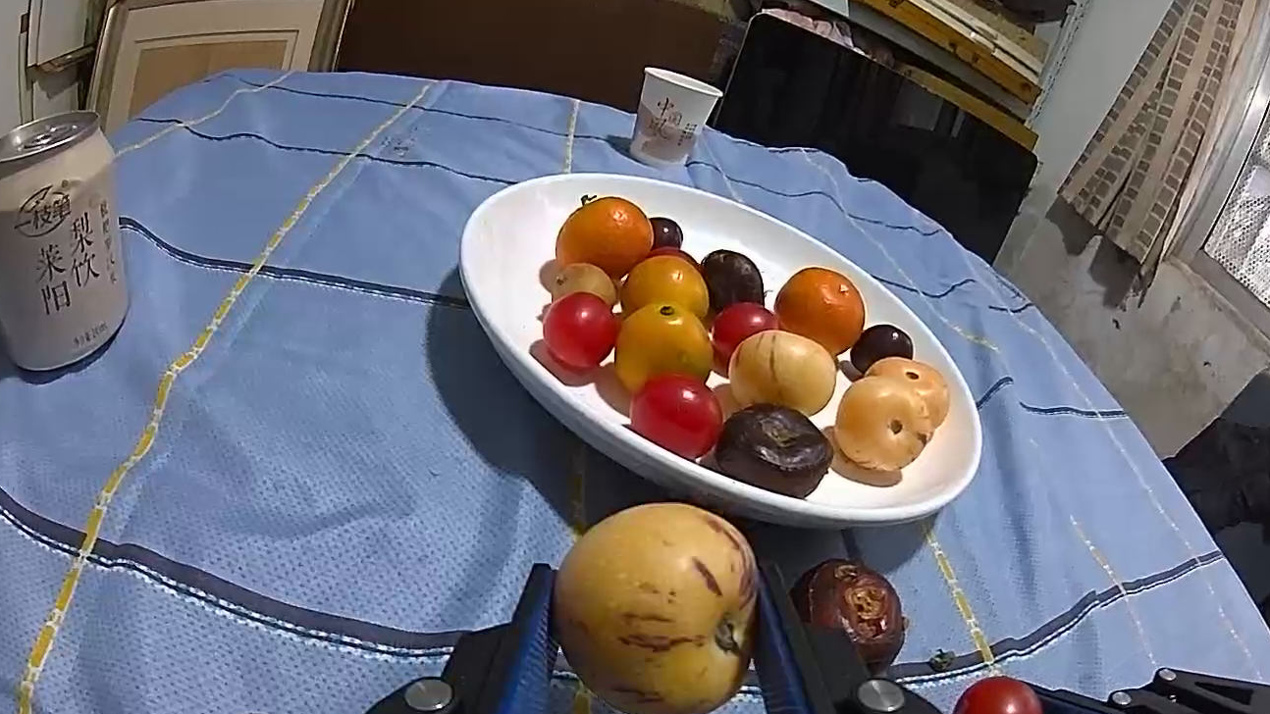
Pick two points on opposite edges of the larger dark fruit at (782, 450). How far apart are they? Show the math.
Real span ≈ 3.8 cm
Edge pixels: (724, 429), (828, 467)
Span in the image = sqrt((828 - 724)^2 + (467 - 429)^2) = 111 px
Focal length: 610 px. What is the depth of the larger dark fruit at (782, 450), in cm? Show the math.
Depth = focal length * real span / span in the image = 610 * 3.8 / 111 = 20.9 cm
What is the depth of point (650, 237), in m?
0.27
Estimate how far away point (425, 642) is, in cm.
14.3
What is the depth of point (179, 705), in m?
0.10
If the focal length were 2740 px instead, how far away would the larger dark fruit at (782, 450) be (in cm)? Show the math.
Depth = focal length * real span / span in the image = 2740 * 3.8 / 111 = 93.8 cm
